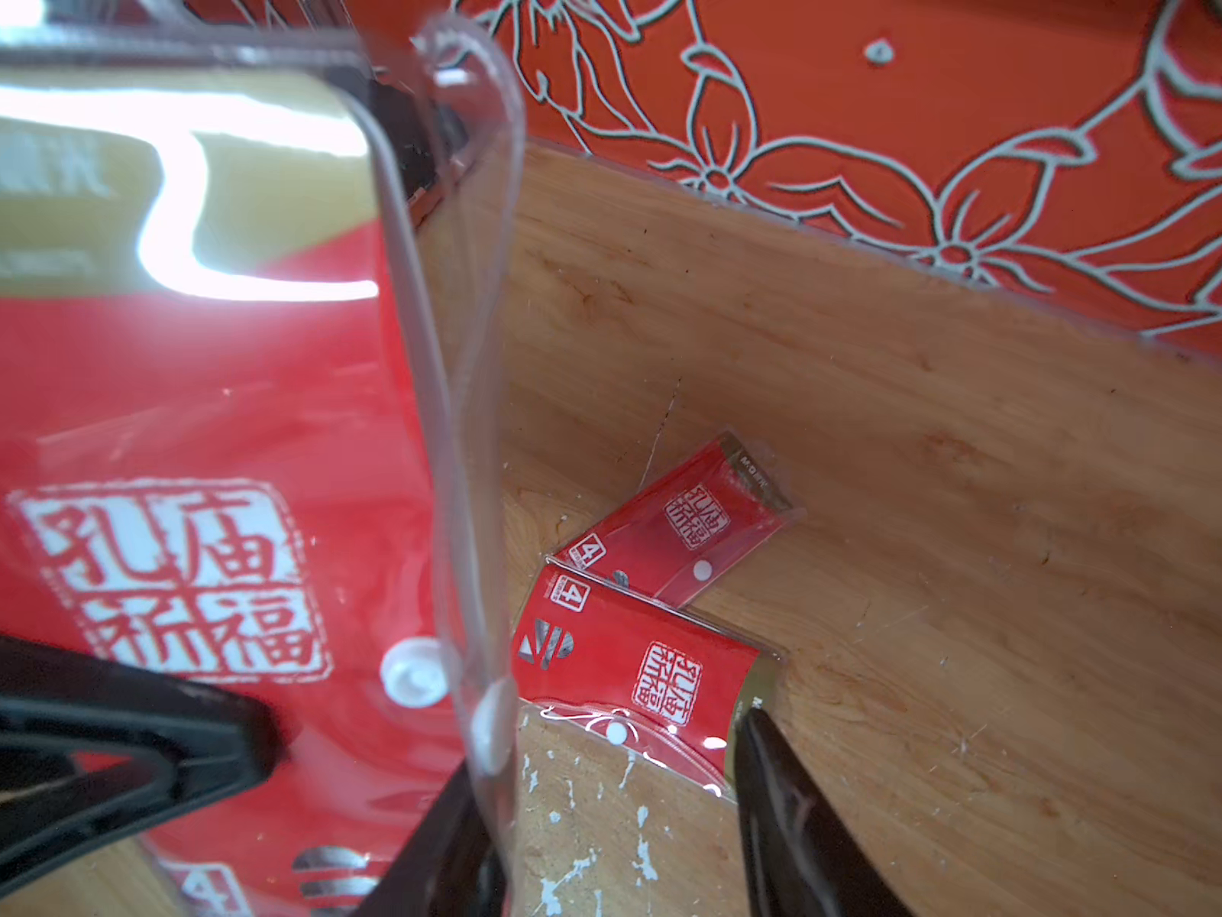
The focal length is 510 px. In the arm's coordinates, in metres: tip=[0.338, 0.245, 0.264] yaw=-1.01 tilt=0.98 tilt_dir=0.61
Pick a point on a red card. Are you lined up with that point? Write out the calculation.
Red card: at (710, 510)
Where the gripper would land if lowered vertically: (664, 751)
Error right in the image ≈ 0.037 m
Error up in the image ≈ 0.142 m
Image right, in the arm's axes = (cos(yaw), sin(yaw)) = (cos(-1.01), sin(-1.01)) = (0.532, -0.847)
Image up, in the arm's axes = (-sin(yaw), cos(yaw)) = (0.847, 0.532)
Move = error right × image right + error up × image up = 0.037 × (0.532, -0.847) + 0.142 × (0.847, 0.532) = (0.140, 0.044) m
Goal = tip + move = (0.338, 0.245) + (0.140, 0.044) = (0.478, 0.289) m
Length of the move = √(0.140² + 0.044²) = 0.147 m
Lined up (within 0.02 m)? 0.147 ≥ 0.02, so no
